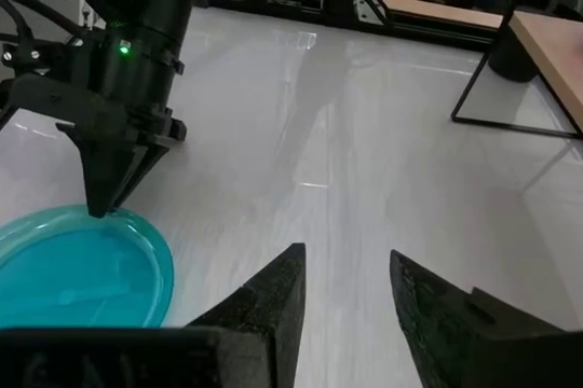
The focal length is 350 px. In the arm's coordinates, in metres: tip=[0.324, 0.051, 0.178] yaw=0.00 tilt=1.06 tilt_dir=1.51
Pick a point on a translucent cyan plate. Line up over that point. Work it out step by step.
Translucent cyan plate: at (68, 268)
Going straight down, the gripper lands at: (298, 384)
Gap right in the picture ≈ -0.181 m
Gap up in the picture ≈ 0.074 m
Picture right, in the arm's axes = (cos(yaw), sin(yaw)) = (cos(0.00), sin(0.00)) = (1.000, 0.000)
Picture up, in the arm's axes = (-sin(yaw), cos(yaw)) = (0.000, 1.000)
Move = gap right × picture right + gap up × picture up = -0.181 × (1.000, 0.000) + 0.074 × (0.000, 1.000) = (-0.181, 0.074) m
Target = tip + move = (0.324, 0.051) + (-0.181, 0.074) = (0.143, 0.125) m
Length of the move = √((-0.181)² + 0.074²) = 0.196 m
Lined up before the move (within 0.02 m)? 0.196 ≥ 0.02, so no
